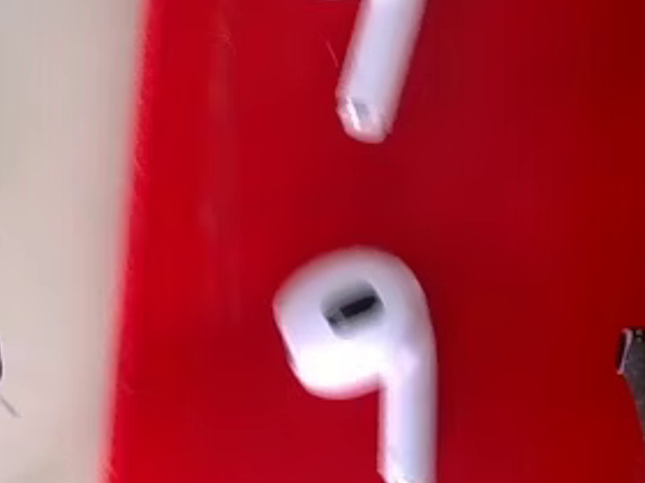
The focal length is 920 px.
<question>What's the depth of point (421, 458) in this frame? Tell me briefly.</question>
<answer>The distance from the camera to point (421, 458) is 5.5 inches.</answer>
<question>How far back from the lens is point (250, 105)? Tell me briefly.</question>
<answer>In camera coordinates, point (250, 105) has a depth of 6.0 inches.</answer>
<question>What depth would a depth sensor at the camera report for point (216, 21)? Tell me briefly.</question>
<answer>From where the picture was taken, point (216, 21) is about 5.9 inches away.</answer>
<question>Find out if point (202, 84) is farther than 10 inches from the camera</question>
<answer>no</answer>
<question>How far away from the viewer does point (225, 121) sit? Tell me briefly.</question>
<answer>From where the picture was taken, point (225, 121) is about 6.0 inches away.</answer>
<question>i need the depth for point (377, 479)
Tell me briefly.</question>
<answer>From where the picture was taken, point (377, 479) is about 5.9 inches away.</answer>
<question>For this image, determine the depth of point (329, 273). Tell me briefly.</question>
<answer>The depth of point (329, 273) is 5.8 inches.</answer>
